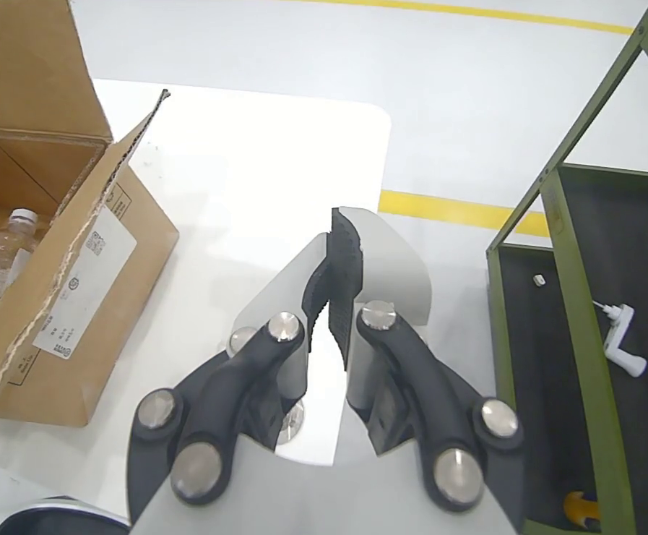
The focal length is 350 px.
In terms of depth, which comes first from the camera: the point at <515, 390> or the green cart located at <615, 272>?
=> The green cart located at <615, 272>.
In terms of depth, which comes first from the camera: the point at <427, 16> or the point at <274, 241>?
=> The point at <274, 241>.
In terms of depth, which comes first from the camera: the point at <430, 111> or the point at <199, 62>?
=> The point at <430, 111>.
